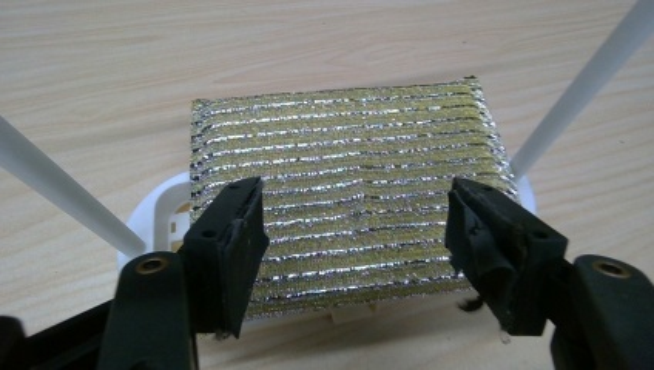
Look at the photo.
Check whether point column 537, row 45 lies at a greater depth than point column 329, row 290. Yes
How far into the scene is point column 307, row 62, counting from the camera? 224 mm
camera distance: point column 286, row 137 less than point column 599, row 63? No
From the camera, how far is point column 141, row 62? 222 mm
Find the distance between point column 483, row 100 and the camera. 148 mm
